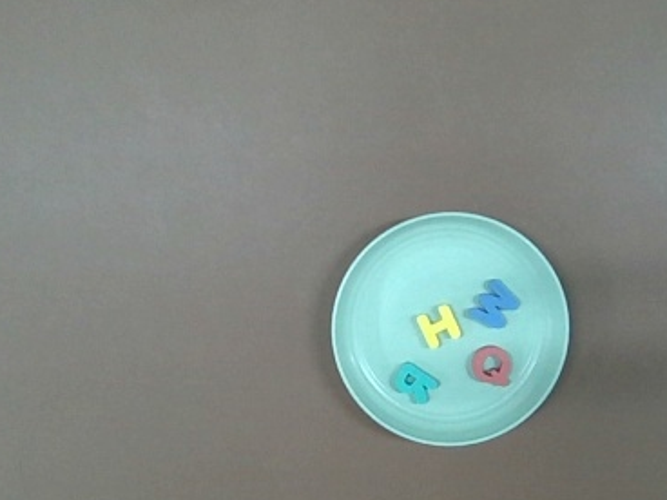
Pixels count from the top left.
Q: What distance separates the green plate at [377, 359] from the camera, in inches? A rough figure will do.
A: 24
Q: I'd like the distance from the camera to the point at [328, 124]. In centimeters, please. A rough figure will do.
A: 61
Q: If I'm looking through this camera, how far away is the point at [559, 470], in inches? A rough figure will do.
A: 24
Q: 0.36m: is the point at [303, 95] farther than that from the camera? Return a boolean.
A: true
